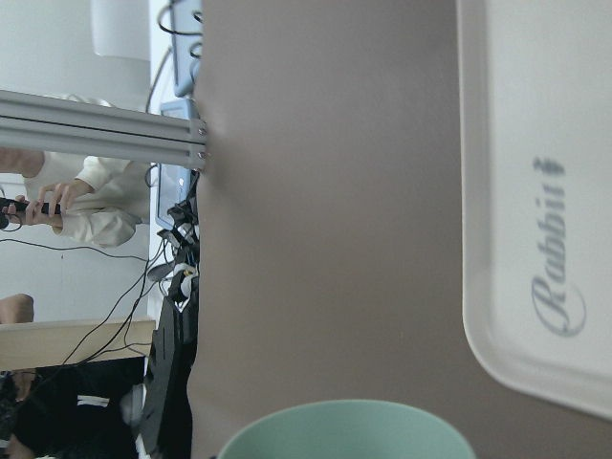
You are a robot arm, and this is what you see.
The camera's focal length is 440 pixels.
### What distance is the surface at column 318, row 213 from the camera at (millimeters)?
around 411 mm

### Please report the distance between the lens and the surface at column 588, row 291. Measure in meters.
around 0.220 m

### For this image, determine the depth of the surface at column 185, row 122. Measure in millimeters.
around 626 mm

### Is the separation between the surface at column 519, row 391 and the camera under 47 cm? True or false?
true

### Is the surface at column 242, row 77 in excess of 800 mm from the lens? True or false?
false

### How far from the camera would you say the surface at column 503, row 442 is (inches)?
around 10.0 in

